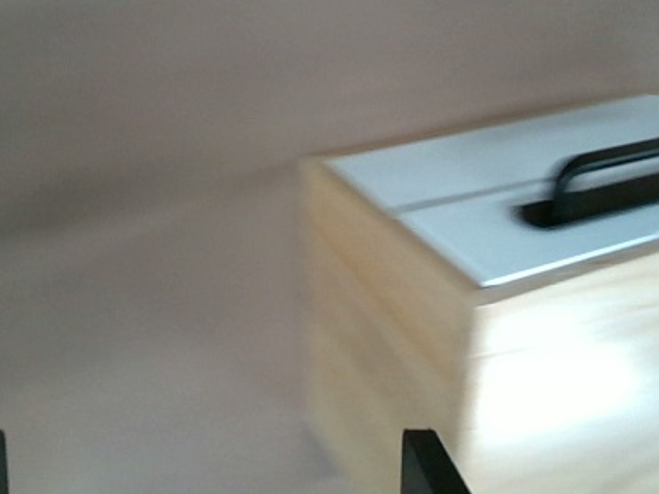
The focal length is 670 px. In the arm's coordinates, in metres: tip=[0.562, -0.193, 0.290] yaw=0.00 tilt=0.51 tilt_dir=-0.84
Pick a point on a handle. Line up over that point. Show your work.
Handle: pixel (658, 164)
Going straight down, the gripper lands at: (59, 91)
Offset right in the image ≈ 0.333 m
Offset up in the image ≈ -0.044 m
Image right, in the arm's axes = (cos(yaw), sin(yaw)) = (cos(0.00), sin(0.00)) = (1.000, 0.000)
Image up, in the arm's axes = (-sin(yaw), cos(yaw)) = (0.000, 1.000)
Move = offset right * image right + offset up * image up = 0.333 * (1.000, 0.000) + (-0.044) * (0.000, 1.000) = (0.333, -0.044) m
Goal = tip + move = (0.562, -0.193) + (0.333, -0.044) = (0.895, -0.237) m
Length of the move = sqrt(0.333^2 + (-0.044)^2) = 0.336 m
Already lined up (within 0.02 m)? 0.336 >= 0.02, so no
